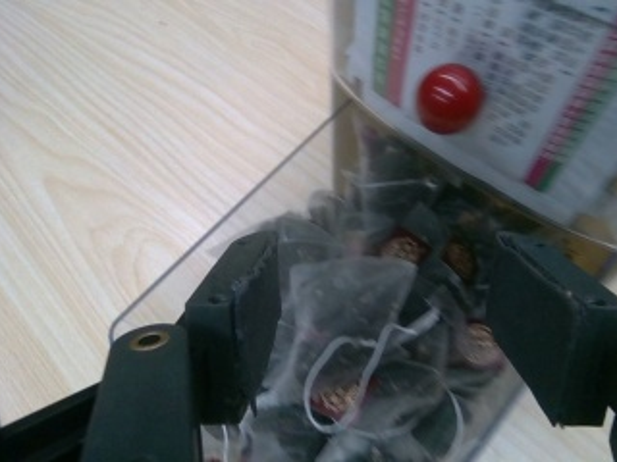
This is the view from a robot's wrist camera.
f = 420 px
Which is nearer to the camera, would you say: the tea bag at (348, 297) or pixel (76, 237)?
tea bag at (348, 297)

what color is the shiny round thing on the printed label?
bright red

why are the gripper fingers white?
They aren't white, the gripper fingers are black.

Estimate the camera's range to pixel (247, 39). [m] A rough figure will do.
0.35

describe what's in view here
Black gripper fingers are over a clear container of dark-filled mesh bags with strings, on a light wood-grain surface, with a printed label and a shiny red round object at upper right.

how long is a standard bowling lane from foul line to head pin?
60 feet, about 18.3 m

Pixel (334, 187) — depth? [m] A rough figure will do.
0.19

